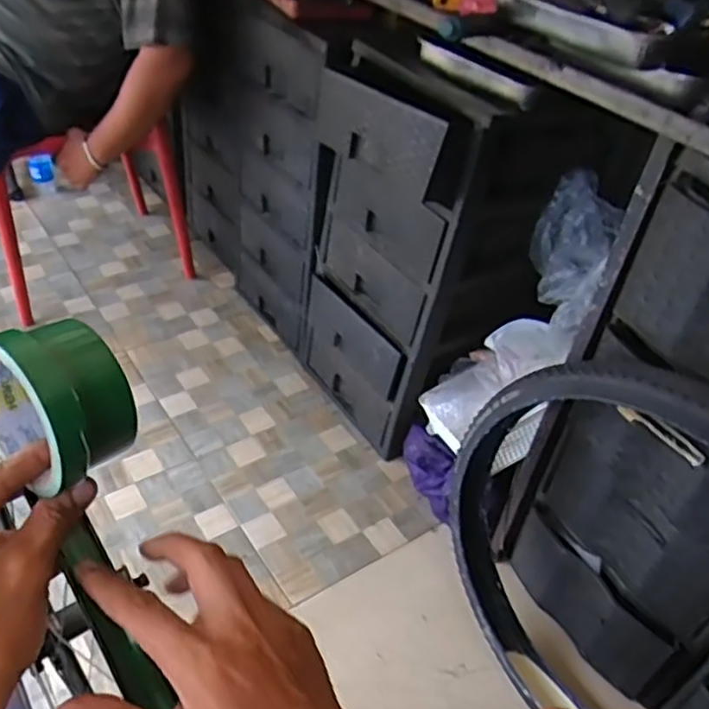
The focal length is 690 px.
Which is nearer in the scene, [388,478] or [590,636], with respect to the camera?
[590,636]

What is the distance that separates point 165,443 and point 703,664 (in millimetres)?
1065

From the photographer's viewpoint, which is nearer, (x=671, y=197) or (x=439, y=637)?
(x=671, y=197)

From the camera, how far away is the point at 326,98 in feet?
4.007

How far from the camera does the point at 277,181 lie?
5.076 ft

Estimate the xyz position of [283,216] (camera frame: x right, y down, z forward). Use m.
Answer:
(-0.164, -0.318, 1.582)

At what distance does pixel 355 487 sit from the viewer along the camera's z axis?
1447 millimetres

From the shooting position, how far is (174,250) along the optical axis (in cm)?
208.1

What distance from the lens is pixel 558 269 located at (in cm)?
124.4

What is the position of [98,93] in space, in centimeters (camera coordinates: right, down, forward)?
(-56.5, -57.6, 150.3)

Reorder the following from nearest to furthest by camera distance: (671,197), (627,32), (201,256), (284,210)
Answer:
1. (627,32)
2. (671,197)
3. (284,210)
4. (201,256)

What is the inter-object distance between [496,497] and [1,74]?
1.307 metres

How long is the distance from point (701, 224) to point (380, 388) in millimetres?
762

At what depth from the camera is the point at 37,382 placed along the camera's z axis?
1.060 ft

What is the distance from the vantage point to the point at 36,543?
34.5cm

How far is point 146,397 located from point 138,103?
65.1 cm

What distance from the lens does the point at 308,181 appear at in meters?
1.443

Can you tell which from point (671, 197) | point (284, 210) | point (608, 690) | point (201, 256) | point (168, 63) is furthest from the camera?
point (201, 256)

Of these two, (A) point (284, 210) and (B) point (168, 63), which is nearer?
(B) point (168, 63)

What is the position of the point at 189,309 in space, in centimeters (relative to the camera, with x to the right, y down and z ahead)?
(-45.5, -12.4, 187.9)

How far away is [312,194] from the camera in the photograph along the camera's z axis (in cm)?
144.3

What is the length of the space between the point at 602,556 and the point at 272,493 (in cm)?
64.1

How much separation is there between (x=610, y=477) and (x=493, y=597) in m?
0.300
